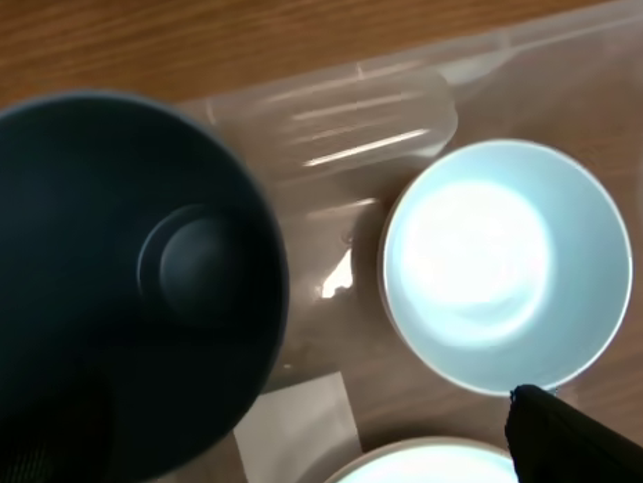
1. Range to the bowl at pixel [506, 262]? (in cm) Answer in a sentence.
From where the picture was taken, the bowl at pixel [506, 262] is about 25.4 centimeters away.
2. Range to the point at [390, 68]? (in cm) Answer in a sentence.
From where the picture was taken, the point at [390, 68] is about 28.8 centimeters away.
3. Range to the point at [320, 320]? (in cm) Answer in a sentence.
From where the picture was taken, the point at [320, 320] is about 27.7 centimeters away.
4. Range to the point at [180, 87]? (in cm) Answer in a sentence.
From where the picture was taken, the point at [180, 87] is about 28.0 centimeters away.
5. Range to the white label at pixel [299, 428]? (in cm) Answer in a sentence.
From where the picture was taken, the white label at pixel [299, 428] is about 27.3 centimeters away.
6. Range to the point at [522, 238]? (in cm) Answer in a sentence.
From where the picture was taken, the point at [522, 238] is about 25.3 centimeters away.
